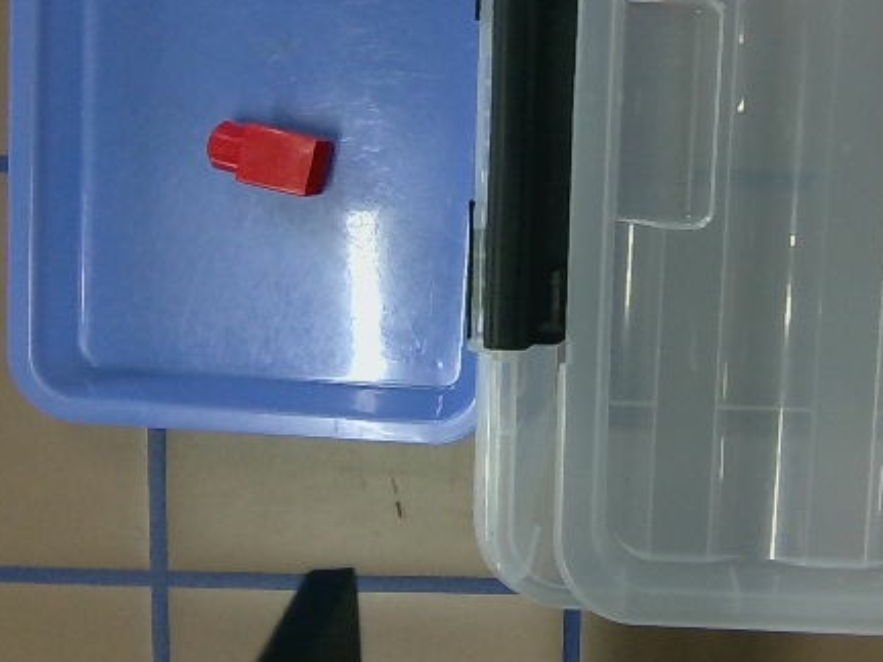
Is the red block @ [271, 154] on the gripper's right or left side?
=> For the red block @ [271, 154], it's left.
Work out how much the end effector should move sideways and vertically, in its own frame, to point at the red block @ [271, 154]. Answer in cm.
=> Shift 17.4 centimetres to the left and 6.4 centimetres up.
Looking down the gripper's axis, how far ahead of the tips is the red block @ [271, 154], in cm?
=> Approximately 34.2 centimetres.
